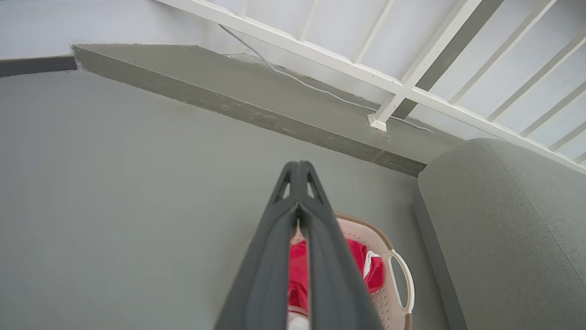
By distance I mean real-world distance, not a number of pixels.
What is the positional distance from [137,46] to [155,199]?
0.526m

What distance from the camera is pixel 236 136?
2.367 ft

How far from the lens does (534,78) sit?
0.755 metres

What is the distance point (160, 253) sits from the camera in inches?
17.98

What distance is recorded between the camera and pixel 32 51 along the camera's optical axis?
0.564 metres

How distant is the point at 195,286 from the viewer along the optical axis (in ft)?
1.459

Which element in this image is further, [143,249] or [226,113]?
[226,113]

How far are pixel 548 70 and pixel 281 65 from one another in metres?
0.933

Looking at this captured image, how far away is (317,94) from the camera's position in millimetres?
909

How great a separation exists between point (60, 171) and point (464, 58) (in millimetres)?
1305

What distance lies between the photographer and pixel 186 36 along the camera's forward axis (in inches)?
31.28

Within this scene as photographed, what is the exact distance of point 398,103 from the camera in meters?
0.835

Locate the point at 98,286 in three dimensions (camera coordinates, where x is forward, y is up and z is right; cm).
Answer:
(39.2, -21.0, -33.5)

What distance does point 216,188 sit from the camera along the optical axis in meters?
0.587

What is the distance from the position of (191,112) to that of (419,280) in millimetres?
802

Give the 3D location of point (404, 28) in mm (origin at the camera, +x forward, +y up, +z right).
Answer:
(855, 513, 418)

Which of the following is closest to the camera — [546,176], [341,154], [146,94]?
[546,176]

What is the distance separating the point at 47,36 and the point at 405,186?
1173 millimetres

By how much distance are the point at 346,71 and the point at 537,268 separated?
25.77 inches

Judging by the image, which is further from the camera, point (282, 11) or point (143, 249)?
point (282, 11)

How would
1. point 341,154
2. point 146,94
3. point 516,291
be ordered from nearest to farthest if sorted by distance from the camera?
point 516,291 → point 146,94 → point 341,154

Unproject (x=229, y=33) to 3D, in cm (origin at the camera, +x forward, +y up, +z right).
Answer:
(83.0, 47.9, -23.2)

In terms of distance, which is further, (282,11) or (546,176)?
(282,11)
